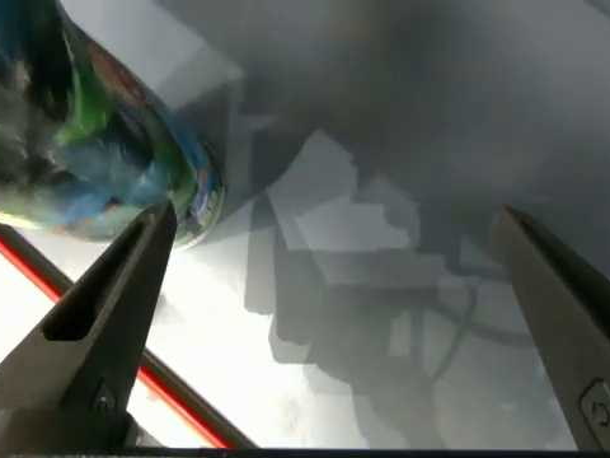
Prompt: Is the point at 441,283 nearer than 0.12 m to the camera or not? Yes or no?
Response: no

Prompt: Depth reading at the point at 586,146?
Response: 0.234 m

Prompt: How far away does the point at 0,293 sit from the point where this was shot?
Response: 0.212 m

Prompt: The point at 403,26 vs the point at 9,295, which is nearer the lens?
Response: the point at 9,295

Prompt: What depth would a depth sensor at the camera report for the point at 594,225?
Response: 0.226 m

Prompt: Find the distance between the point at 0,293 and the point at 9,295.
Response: 0.005 m

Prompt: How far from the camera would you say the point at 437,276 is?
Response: 0.219 m

